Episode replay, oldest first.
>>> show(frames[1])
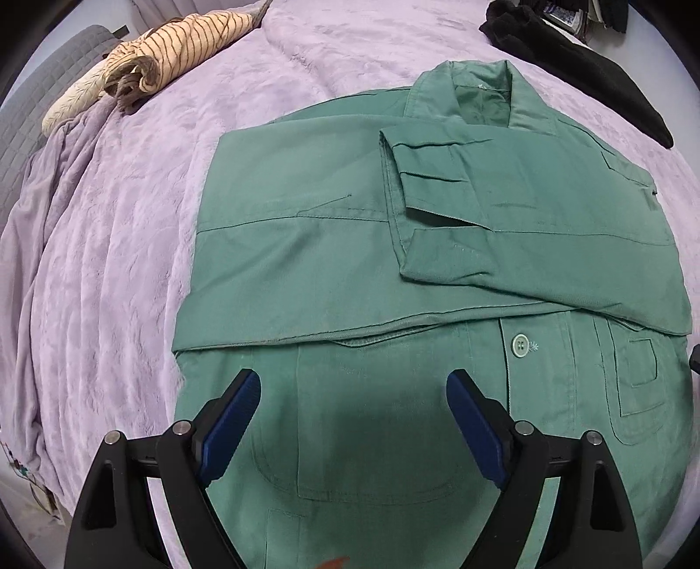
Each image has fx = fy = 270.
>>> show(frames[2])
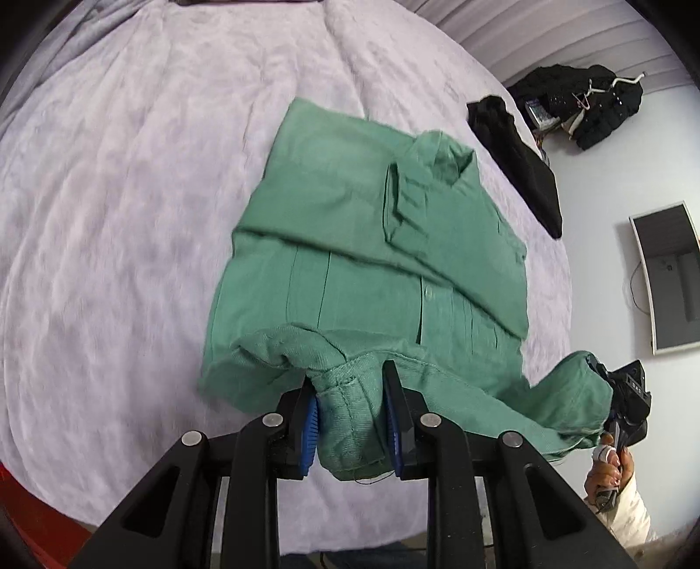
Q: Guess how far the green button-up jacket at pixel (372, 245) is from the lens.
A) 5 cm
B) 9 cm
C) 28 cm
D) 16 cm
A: C
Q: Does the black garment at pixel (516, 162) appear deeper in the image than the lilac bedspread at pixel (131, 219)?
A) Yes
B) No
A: A
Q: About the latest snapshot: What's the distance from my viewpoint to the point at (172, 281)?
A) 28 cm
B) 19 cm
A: B
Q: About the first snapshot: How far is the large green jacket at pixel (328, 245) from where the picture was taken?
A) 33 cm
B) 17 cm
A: B
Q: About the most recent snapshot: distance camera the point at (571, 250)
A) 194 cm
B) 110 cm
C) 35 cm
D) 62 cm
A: B
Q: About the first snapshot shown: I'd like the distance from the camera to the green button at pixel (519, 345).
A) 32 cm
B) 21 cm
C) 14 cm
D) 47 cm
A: C
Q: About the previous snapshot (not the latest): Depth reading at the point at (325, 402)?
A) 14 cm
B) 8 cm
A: A
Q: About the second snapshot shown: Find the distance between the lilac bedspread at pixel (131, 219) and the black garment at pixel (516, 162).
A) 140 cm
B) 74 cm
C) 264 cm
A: B
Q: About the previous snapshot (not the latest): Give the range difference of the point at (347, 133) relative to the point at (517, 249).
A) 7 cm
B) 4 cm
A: B
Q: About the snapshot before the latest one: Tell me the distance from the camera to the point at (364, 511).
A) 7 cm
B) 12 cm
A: B
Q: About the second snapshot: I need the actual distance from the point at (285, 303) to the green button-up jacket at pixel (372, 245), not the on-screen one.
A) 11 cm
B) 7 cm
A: A
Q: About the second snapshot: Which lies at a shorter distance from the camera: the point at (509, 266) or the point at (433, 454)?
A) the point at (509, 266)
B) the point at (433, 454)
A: B
